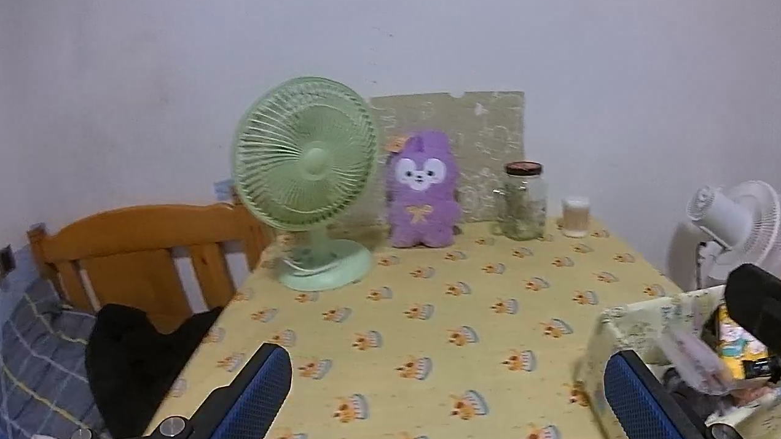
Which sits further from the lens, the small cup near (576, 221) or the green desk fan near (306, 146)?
small cup
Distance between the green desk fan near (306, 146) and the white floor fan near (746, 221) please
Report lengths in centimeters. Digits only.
90.5
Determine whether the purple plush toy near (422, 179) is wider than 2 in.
yes
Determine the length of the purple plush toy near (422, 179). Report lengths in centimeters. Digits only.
22.1
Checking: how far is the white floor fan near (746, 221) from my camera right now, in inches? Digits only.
26.4
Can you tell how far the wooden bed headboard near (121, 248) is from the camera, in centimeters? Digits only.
71.2
